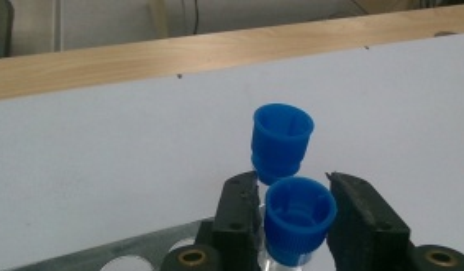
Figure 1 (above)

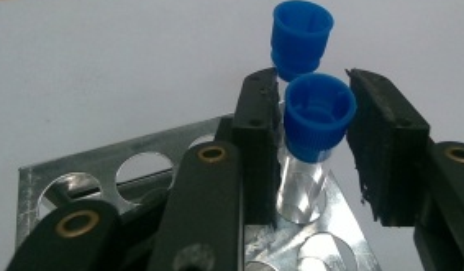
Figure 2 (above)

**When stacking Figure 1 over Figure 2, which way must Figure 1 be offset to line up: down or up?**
up

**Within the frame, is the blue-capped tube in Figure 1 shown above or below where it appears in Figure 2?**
below

